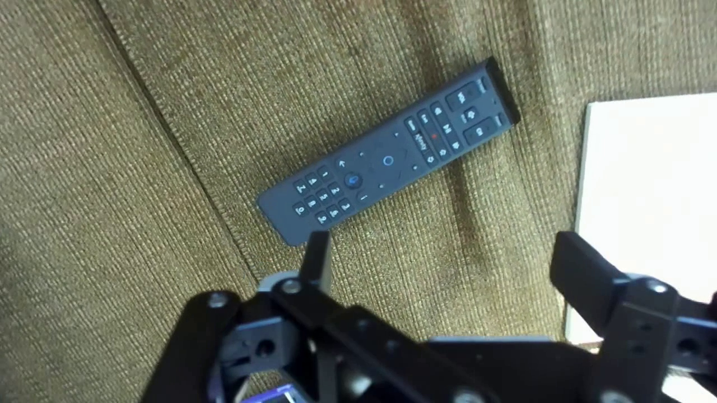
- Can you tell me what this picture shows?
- A robot gripper hovers over a brown woven fabric surface with a dark remote control lying on it and a flat white item at the right.
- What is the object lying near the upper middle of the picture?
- a dark remote control
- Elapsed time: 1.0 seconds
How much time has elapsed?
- The elapsed time is 1.0 seconds.
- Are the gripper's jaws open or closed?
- open
- Tell me how far into the scene the black remote @ column 388, row 151 sits, measured from the camera. [metres]
- 0.266 m
- Estimate the distance from the camera to pixel column 660, row 229. [metres]
- 0.305 m
